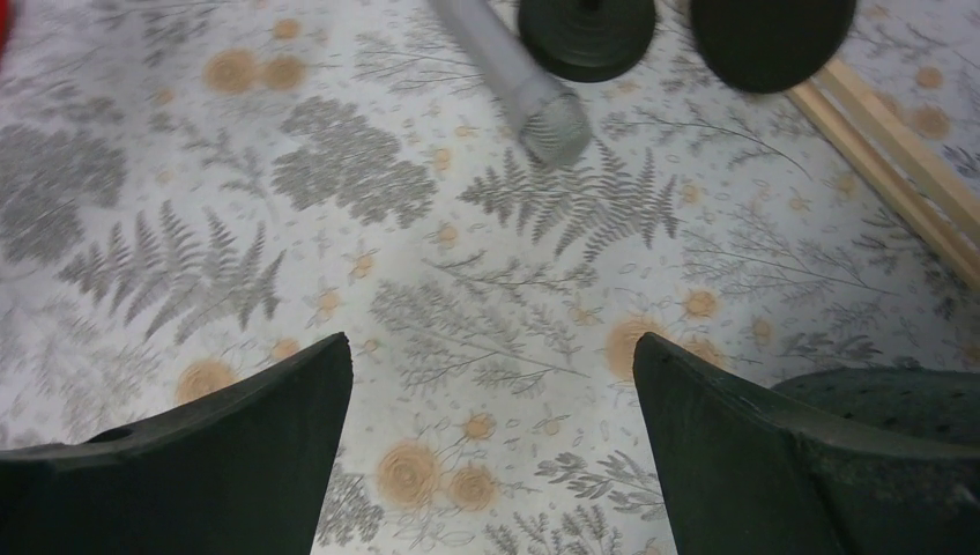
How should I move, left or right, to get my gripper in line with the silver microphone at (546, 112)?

right

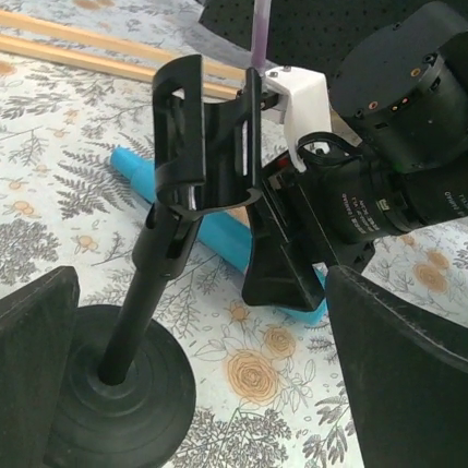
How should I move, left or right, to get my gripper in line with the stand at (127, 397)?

left

